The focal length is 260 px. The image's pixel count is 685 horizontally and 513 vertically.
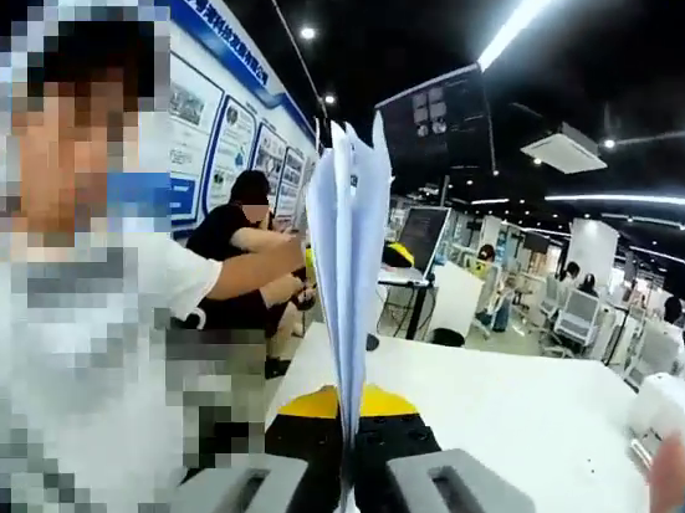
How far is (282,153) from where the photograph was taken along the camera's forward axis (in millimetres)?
3350

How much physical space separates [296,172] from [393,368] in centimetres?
406.5

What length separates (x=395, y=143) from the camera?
978 millimetres

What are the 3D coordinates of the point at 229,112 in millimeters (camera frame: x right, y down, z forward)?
(-985, -1272, 1883)

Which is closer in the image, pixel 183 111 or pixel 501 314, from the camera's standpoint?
pixel 183 111

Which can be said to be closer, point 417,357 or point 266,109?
point 417,357

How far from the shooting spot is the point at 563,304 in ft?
7.460

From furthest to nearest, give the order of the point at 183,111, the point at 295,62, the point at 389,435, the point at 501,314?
the point at 501,314 → the point at 295,62 → the point at 183,111 → the point at 389,435

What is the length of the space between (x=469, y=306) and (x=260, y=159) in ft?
8.629

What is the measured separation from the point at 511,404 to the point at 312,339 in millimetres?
497

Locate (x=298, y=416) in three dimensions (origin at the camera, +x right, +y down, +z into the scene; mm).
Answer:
(-16, 58, 81)

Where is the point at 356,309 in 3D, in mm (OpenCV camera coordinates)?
(5, 18, 86)

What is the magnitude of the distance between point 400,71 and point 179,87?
2.322m

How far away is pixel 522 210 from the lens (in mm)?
4344

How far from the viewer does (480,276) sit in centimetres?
234.8

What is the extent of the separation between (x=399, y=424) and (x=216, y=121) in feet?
7.532

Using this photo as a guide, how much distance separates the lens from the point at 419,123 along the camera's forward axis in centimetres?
82.4

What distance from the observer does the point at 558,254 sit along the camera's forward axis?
4080 millimetres

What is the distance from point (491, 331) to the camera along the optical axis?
2905 millimetres

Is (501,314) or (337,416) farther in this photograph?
(501,314)

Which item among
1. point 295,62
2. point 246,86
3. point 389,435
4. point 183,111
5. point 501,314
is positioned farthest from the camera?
point 501,314

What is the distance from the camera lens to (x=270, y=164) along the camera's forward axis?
307.6cm

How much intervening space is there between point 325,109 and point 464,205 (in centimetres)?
305.1
